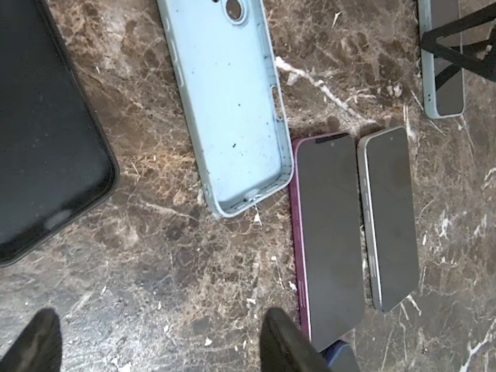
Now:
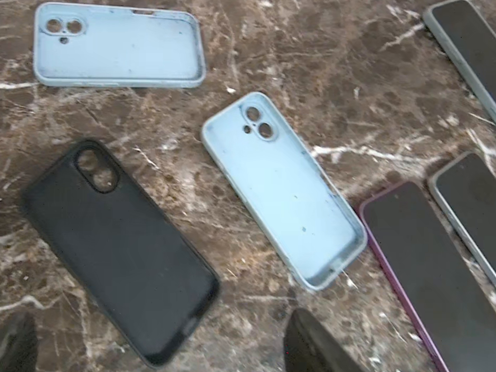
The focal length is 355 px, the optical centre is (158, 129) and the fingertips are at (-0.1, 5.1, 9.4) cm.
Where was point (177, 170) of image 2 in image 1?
[106, 5]
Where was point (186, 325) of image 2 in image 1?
[53, 217]
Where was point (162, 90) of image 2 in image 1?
out of view
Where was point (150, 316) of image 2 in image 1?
[3, 192]
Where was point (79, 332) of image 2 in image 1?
out of view
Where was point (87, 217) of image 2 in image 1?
out of view
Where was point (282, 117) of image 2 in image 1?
[260, 1]
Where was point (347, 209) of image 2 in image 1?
[285, 140]
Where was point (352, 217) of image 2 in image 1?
[285, 150]
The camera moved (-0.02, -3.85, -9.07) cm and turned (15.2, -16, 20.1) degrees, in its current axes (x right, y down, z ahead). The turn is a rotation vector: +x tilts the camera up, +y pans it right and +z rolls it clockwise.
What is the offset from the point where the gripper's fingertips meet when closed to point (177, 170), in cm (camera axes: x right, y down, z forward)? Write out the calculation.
In image 1: (106, 5)
Lens distortion: small, but non-square pixels can throw off triangulation
Estimated depth: about 29.1 cm
Right of the camera: about 1.6 cm
Down from the camera: about 3.2 cm
Offset = (right, down, depth) - fingertips = (1.6, 3.2, 29.1) - (-0.1, 5.1, 9.4) = (1.7, -1.9, 19.7) cm
Between the fingers? no
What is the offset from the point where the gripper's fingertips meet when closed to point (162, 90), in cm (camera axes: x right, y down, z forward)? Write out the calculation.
In image 1: out of view, so can't triangulate
Estimated depth: about 31.7 cm
Right of the camera: about 0.4 cm
Down from the camera: about -3.2 cm
Offset = (right, down, depth) - fingertips = (0.4, -3.2, 31.7) - (-0.1, 5.1, 9.4) = (0.5, -8.3, 22.3) cm
Between the fingers? no
